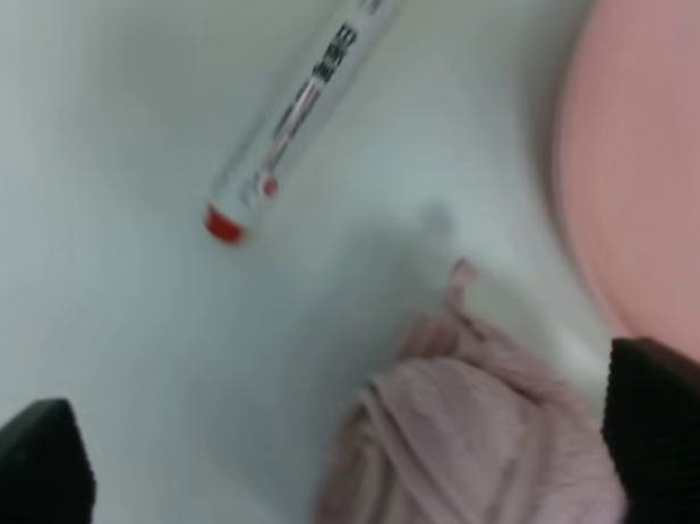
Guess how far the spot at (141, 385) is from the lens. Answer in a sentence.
The spot at (141, 385) sits 24.3 centimeters from the camera.
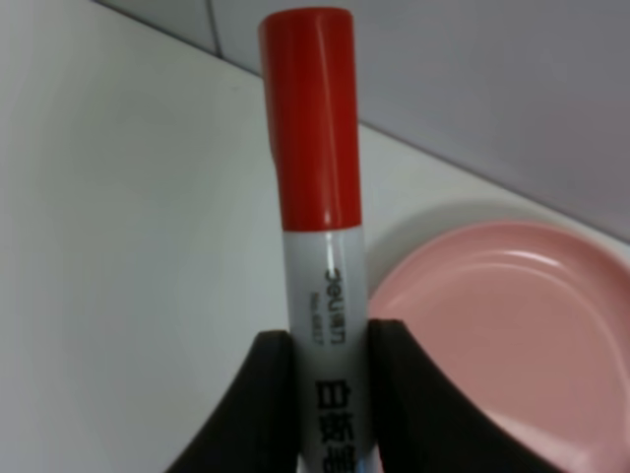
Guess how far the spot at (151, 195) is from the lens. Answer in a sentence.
The spot at (151, 195) sits 38.9 centimeters from the camera.
